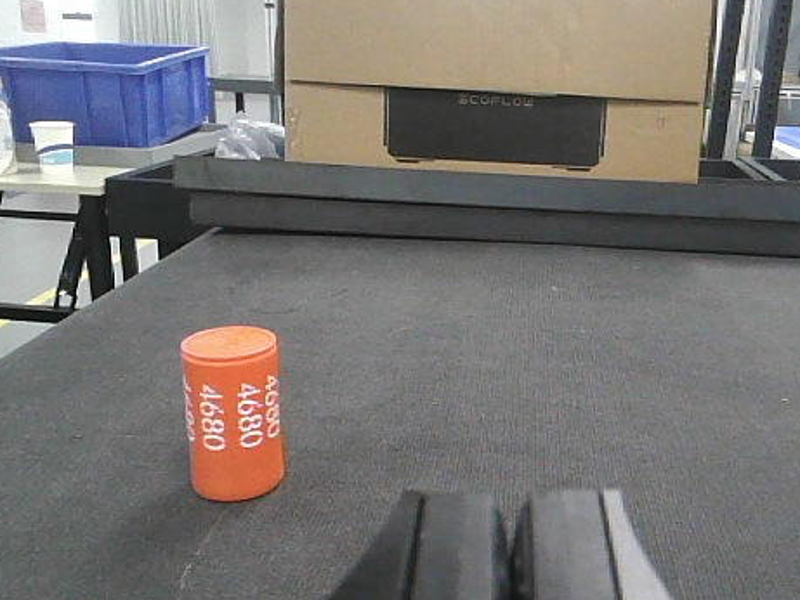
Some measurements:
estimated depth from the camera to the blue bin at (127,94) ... 140.4 centimetres
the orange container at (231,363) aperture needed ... 4.2 centimetres
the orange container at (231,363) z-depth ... 39.7 centimetres
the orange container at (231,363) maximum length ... 8.4 centimetres
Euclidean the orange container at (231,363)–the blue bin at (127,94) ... 117.3 centimetres
